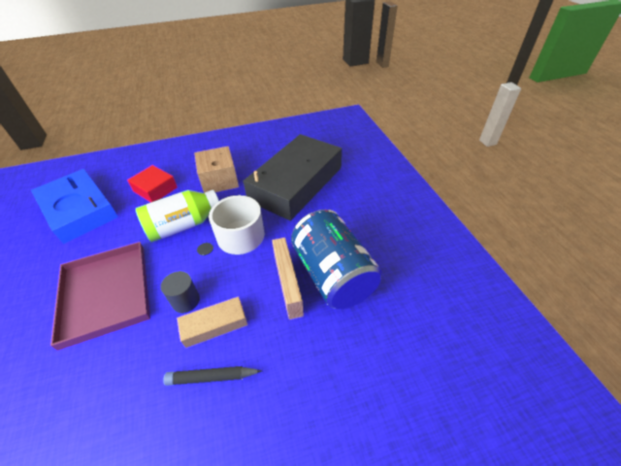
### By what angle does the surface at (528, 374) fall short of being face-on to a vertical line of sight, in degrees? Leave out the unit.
0

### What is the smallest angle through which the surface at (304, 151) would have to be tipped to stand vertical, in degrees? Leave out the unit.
90

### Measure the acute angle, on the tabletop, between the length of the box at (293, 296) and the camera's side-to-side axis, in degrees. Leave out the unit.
76

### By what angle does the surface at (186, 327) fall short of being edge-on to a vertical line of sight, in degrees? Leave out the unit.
90

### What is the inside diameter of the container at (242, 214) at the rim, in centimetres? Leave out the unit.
6.3

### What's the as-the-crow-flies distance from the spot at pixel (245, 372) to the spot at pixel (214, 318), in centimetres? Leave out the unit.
7.2

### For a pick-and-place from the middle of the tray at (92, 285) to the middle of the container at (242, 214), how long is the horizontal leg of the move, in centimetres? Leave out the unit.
19.1

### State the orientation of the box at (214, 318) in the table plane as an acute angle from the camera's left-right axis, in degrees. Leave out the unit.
22

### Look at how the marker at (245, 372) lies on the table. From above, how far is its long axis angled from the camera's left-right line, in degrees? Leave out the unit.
4

